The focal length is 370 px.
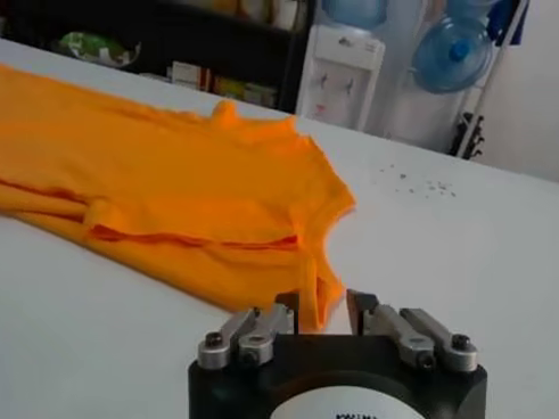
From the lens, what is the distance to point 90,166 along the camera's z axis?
0.37 m

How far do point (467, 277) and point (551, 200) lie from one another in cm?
31.2

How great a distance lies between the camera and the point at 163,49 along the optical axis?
6.328 ft

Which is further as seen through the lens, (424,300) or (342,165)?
(342,165)

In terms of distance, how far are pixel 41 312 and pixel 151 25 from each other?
198.2 centimetres

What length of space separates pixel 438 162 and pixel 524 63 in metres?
1.45

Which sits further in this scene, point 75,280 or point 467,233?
point 467,233

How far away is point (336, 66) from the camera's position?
1.45 metres

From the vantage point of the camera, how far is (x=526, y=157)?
178.1 cm

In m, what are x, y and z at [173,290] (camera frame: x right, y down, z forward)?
(-0.071, 0.055, 0.256)

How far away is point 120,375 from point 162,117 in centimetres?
37.5

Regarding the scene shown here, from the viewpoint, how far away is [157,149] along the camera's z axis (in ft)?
1.42

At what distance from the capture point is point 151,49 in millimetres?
1943

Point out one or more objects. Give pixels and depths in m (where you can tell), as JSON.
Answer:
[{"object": "white table", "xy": [532, 296], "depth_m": 0.309}, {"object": "water dispenser", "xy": [331, 73]}, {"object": "orange T-shirt", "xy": [156, 182], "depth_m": 0.371}]

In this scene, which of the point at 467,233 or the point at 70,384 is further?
the point at 467,233

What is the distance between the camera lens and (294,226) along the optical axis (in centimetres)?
33.8

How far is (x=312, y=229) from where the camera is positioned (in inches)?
13.49

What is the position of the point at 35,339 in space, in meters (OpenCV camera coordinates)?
(-0.131, 0.070, 0.209)
